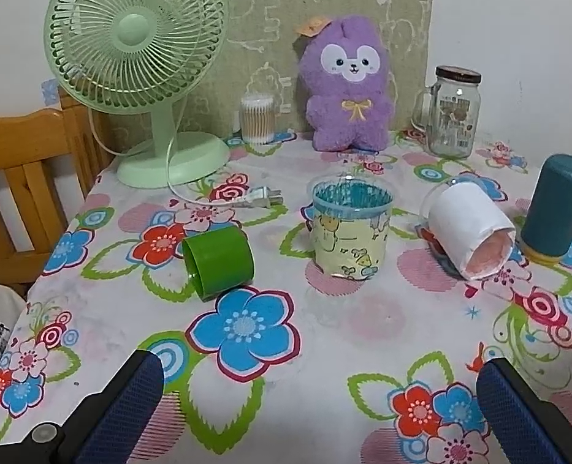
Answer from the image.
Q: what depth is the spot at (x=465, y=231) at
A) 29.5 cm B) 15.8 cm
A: A)
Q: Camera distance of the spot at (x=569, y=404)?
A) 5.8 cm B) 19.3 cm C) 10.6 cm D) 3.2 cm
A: B)
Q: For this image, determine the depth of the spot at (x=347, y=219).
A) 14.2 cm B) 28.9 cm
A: B)
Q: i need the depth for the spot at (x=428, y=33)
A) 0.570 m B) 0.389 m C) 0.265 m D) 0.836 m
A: A)
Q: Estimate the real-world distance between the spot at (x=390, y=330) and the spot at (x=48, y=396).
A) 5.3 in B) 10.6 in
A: B)
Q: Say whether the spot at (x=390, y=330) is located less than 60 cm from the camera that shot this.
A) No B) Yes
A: B)
